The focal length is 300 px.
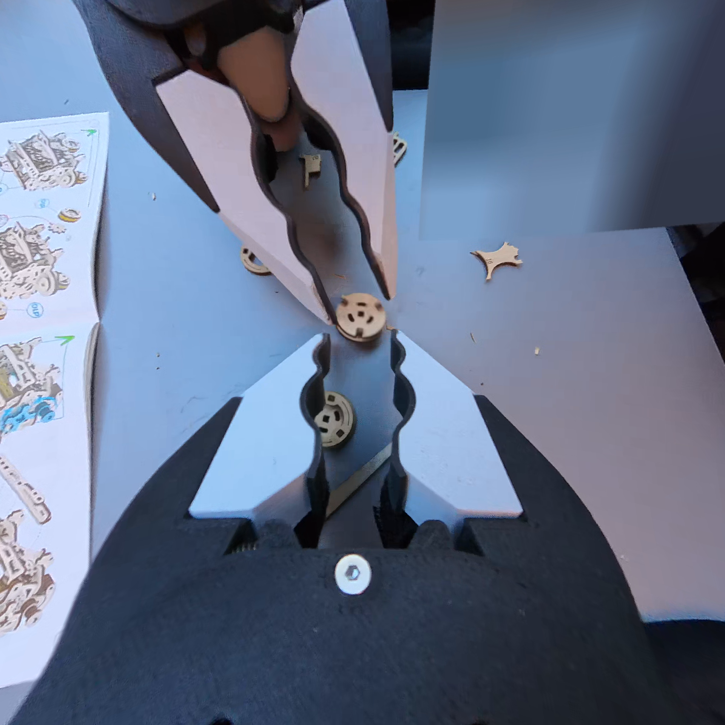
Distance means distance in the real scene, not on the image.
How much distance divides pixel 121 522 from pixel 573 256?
0.753 feet

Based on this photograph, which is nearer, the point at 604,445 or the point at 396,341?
the point at 396,341

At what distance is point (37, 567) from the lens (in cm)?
13.2

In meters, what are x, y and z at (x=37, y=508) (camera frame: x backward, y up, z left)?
(-0.138, -0.066, 0.147)

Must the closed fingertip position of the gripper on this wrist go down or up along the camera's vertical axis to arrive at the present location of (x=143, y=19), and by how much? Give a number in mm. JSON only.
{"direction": "up", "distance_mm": 91}

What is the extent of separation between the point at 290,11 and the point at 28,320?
18.8cm

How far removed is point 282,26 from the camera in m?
0.106

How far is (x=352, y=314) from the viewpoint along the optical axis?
5.92 inches

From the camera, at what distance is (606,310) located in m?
0.170

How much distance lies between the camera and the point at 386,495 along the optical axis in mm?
143

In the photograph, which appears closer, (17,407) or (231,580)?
(231,580)

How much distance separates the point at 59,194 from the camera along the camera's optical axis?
0.595 feet

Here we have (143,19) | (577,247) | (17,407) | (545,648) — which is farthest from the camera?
(577,247)

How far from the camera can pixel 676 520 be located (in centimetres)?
14.2

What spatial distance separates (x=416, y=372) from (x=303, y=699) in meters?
0.080

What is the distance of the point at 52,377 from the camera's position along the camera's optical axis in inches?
5.86

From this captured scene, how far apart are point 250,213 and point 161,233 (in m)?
0.097

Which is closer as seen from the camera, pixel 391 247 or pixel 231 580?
pixel 231 580

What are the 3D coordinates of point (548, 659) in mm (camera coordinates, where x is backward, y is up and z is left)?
(-41, -40, -25)

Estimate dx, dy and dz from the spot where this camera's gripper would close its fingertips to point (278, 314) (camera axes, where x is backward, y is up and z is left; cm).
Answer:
(-1.4, 1.2, 4.5)

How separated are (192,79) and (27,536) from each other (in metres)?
0.198

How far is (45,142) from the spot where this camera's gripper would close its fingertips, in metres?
0.241

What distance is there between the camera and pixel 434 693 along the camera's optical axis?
1.53 inches

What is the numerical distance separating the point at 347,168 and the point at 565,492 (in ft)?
0.407

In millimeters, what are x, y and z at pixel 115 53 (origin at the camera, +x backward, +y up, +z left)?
(-98, 100, 80)

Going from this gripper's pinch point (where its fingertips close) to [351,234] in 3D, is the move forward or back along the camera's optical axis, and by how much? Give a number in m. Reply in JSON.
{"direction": "forward", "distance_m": 0.028}

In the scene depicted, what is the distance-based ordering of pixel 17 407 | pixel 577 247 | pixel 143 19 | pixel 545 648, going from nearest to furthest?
pixel 545 648 → pixel 143 19 → pixel 17 407 → pixel 577 247
